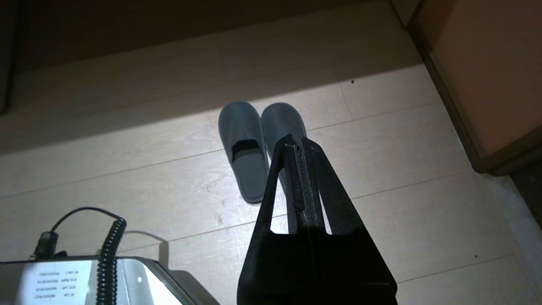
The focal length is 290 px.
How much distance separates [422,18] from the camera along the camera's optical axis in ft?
2.549

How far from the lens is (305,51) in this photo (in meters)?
0.846

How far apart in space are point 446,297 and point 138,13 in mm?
1147

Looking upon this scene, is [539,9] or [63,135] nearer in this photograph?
[539,9]

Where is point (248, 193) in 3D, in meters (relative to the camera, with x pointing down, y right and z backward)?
(0.097, -0.051, -0.688)

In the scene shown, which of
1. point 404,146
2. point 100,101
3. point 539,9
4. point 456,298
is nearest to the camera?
point 539,9

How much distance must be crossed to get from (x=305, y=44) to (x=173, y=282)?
2.331 feet

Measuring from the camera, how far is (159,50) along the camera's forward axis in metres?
0.876

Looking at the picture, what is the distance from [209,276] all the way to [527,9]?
2.623 feet

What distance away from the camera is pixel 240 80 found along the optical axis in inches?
32.33

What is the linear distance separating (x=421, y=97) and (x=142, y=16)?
88.0cm

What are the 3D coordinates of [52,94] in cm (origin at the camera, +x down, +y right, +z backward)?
(-16.8, -62.9, -83.9)

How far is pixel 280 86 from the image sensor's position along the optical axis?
808 millimetres

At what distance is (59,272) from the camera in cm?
41.8

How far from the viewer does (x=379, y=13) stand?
88.3 centimetres

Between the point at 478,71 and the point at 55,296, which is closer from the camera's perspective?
the point at 55,296

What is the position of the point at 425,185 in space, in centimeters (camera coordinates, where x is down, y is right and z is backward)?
(7.9, 37.2, -68.1)

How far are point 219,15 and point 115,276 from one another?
79.1cm

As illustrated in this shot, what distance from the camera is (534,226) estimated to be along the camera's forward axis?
63.4 centimetres

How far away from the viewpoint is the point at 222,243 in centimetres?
66.1

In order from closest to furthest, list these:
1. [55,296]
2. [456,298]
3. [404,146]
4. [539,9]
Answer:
[55,296]
[539,9]
[456,298]
[404,146]

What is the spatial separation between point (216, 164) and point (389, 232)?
0.442 m

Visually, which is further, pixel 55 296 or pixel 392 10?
pixel 392 10
